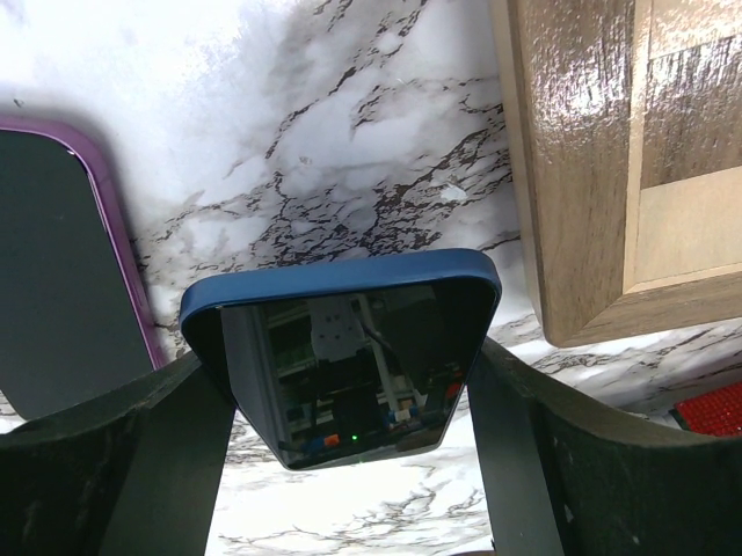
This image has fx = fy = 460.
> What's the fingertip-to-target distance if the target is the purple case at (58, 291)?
Looks like 10.3 cm.
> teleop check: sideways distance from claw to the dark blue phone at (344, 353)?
I'd say 0.1 cm to the left.
